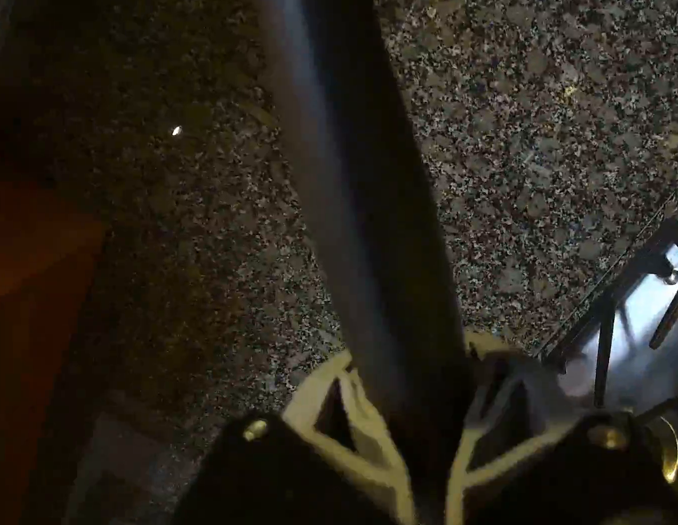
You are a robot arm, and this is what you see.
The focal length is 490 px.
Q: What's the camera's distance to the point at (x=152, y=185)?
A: approximately 50.0 cm
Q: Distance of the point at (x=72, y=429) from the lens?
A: approximately 68.8 cm
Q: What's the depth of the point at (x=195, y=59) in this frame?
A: approximately 43.7 cm
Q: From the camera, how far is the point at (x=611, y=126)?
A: approximately 39.1 cm
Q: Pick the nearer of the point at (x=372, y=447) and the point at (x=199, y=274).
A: the point at (x=372, y=447)
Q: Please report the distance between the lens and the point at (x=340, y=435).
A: approximately 9.2 cm
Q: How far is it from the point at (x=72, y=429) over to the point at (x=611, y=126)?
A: approximately 76.2 cm
